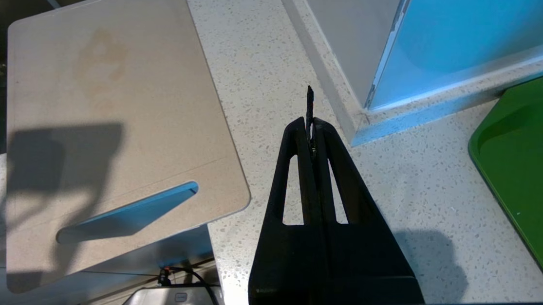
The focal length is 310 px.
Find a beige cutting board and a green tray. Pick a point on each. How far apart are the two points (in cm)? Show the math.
Beige cutting board: pixel (118, 133), depth ≈ 36.2 cm
Green tray: pixel (531, 136), depth ≈ 34.0 cm
Gap across the image ≈ 46.5 cm
Depth gap = 36.2 - 34.0 = 2.2 cm
Straight-line distance = √(gap across the image² + depth gap²) = √(46.5² + 2.2²) = 46.6 cm
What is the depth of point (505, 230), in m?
0.304
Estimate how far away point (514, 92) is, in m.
0.337
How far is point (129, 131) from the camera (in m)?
0.363
